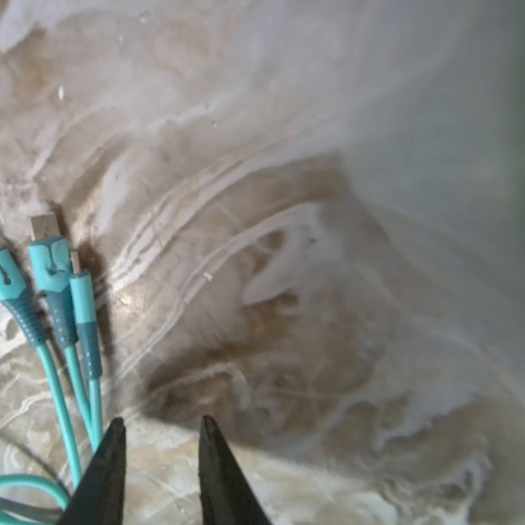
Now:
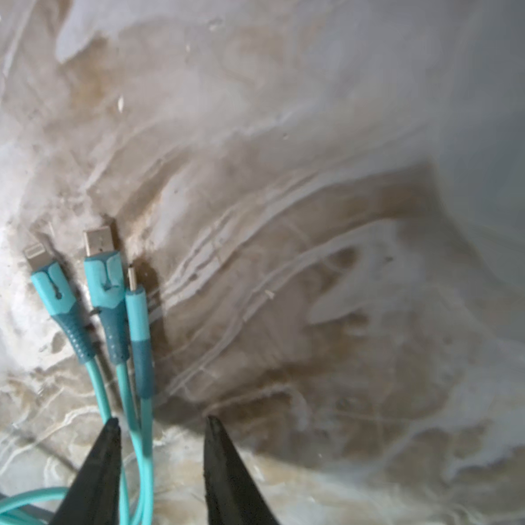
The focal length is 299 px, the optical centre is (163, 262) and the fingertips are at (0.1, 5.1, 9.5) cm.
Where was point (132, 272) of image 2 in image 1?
[75, 255]
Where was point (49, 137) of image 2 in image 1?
out of view
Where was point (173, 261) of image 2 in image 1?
[117, 246]
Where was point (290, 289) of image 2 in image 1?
[226, 271]
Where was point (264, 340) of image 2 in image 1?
[205, 321]
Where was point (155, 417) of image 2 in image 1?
[106, 400]
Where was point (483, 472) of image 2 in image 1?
[407, 442]
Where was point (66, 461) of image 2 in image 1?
[24, 448]
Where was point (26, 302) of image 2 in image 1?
out of view
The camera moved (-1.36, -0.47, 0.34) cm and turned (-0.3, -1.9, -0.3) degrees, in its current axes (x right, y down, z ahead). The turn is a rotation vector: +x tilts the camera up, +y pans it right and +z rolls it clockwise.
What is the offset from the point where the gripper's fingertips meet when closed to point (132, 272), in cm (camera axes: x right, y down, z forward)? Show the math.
In image 1: (75, 255)
Lens distortion: small
Without the rotation = (75, 255) rotated by (0.3, 1.9, 0.3) degrees = (86, 253)
Disparity in x = 86 − 132 = -46 px
Pixels from centre = 86 − 163 = -77 px
Depth = (focal length × move right − pixels from centre × move ahead) ÷ disparity = (299 × (-1.36) − (-77) × 0.34) ÷ (-46) = (-406.64 − (-26.18)) ÷ (-46) = -380.46 ÷ (-46) = 8.3 cm
Right of the camera = (x − centre x) × depth ÷ focal length = (132 − 163) × 8.3 ÷ 299 = -0.9 cm
Down from the camera = (y − centre y) × depth ÷ focal length = (272 − 262) × 8.3 ÷ 299 = 0.3 cm
From the fingertips = (right, down, depth) − fingertips = (-0.9, 0.3, 8.3) − (0.1, 5.1, 9.5) = (-1.0, -4.8, -1.2) cm
Between the fingers? no
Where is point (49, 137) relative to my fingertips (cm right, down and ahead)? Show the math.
In image 1: out of view, so can't triangulate
Estimated depth ≈ 8.5 cm
Right of the camera ≈ -3.2 cm
Down from the camera ≈ -3.3 cm
From the fingertips = (right, down, depth) − fingertips = (-3.2, -3.3, 8.5) − (0.1, 5.1, 9.5) = (-3.3, -8.4, -1.0) cm
Between the fingers? no
